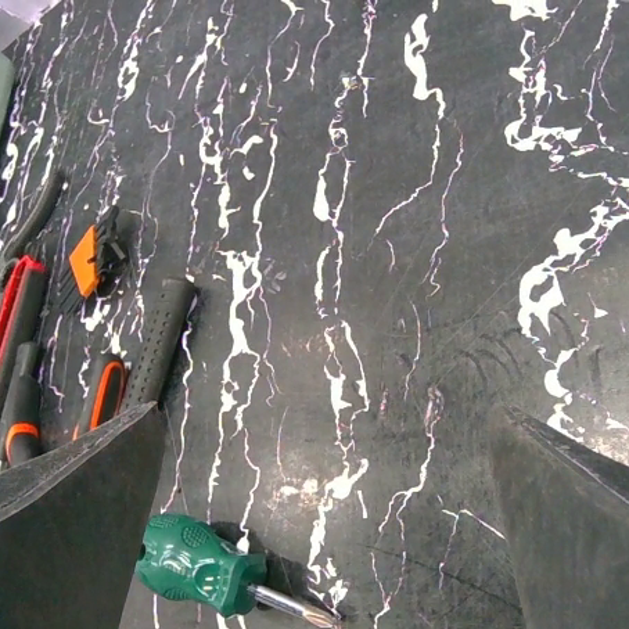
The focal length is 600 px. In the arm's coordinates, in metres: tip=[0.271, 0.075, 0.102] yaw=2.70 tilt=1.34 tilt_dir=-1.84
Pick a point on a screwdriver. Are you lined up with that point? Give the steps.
Screwdriver: pixel (200, 561)
Spot straight below the gripper: (455, 468)
Error right in the picture ~ -0.102 m
Error up in the picture ~ -0.030 m
Picture right, in the arm's axes = (cos(yaw), sin(yaw)) = (cos(2.70), sin(2.70)) = (-0.904, 0.427)
Picture up, in the arm's axes = (-sin(yaw), cos(yaw)) = (-0.427, -0.904)
Move = error right * picture right + error up * picture up = -0.102 * (-0.904, 0.427) + (-0.030) * (-0.427, -0.904) = (0.105, -0.016) m
New position = tip + move = (0.271, 0.075) + (0.105, -0.016) = (0.376, 0.059) m
Length of the move = sqrt(0.105**2 + (-0.016)**2) = 0.106 m
Lined up (within 0.02 m)? 0.106 >= 0.02, so no
